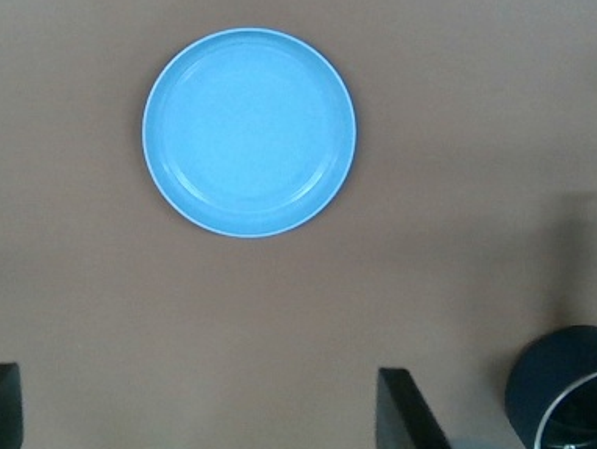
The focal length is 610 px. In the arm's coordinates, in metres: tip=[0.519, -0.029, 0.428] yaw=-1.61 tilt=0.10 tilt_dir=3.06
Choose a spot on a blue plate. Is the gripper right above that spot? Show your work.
Blue plate: pixel (249, 116)
Going straight down, the gripper lands at: (230, 129)
Error right in the picture ≈ 0.019 m
Error up in the picture ≈ 0.013 m
Picture right, in the arm's axes = (cos(yaw), sin(yaw)) = (cos(-1.61), sin(-1.61)) = (-0.039, -0.999)
Picture up, in the arm's axes = (-sin(yaw), cos(yaw)) = (0.999, -0.039)
Move = error right × picture right + error up × picture up = 0.019 × (-0.039, -0.999) + 0.013 × (0.999, -0.039) = (0.012, -0.019) m
Goal = tip + move = (0.519, -0.029) + (0.012, -0.019) = (0.531, -0.048) m
Distance to move = √(0.012² + (-0.019)²) = 0.022 m
Lined up (within 0.02 m)? 0.022 ≥ 0.02, so no
